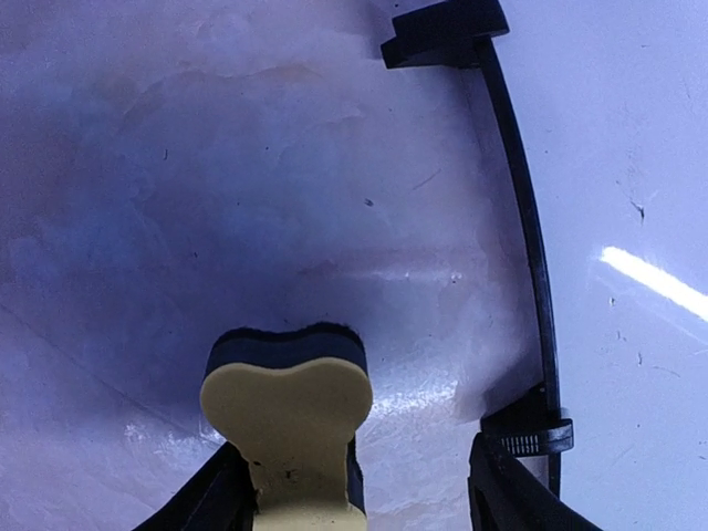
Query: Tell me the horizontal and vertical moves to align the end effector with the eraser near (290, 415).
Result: left by 0.015 metres, then up by 0.025 metres
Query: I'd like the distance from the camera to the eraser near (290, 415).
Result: 0.078 metres
